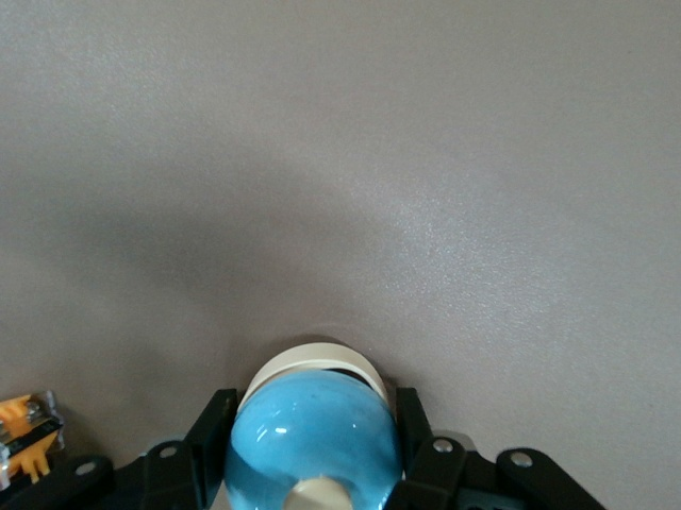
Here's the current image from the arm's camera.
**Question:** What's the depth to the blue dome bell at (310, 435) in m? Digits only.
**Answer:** 0.122

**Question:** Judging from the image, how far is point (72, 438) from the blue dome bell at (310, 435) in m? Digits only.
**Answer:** 0.100

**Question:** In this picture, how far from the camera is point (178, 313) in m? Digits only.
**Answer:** 0.154

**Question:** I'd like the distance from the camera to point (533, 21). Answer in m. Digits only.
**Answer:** 0.154

